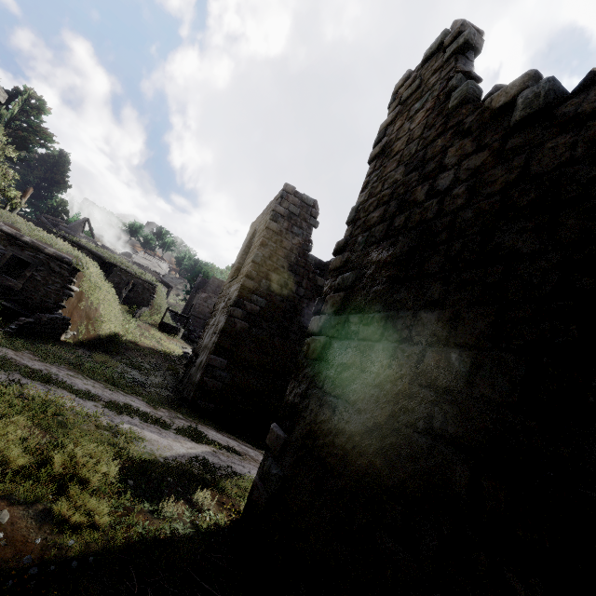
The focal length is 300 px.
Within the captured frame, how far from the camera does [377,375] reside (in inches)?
136

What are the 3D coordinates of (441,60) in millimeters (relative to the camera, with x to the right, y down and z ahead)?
(2740, -4514, 5676)

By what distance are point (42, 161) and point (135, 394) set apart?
2423 inches

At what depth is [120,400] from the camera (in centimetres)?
781

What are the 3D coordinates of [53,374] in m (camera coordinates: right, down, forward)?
(-5.92, 1.86, 7.21)

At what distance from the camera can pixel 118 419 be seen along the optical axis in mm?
6398

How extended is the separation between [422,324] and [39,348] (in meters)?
10.9

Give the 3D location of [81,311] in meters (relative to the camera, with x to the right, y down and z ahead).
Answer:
(-9.50, 0.59, 13.07)

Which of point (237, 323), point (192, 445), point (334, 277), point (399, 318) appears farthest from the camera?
point (237, 323)

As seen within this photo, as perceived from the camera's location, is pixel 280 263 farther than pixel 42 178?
No

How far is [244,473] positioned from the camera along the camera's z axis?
6918 millimetres

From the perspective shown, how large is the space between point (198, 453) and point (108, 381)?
3.97m

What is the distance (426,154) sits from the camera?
4.70m

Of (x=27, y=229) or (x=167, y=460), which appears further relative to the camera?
(x=27, y=229)

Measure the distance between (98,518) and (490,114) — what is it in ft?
21.7

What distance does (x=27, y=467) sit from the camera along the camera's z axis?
3.60m

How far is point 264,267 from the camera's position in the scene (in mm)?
12930

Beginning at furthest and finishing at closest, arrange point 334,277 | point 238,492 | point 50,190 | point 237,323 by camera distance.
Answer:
1. point 50,190
2. point 237,323
3. point 238,492
4. point 334,277

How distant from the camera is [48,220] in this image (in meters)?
41.4

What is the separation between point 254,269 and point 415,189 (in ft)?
29.5

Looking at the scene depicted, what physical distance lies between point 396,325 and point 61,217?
8173cm

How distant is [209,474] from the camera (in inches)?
245
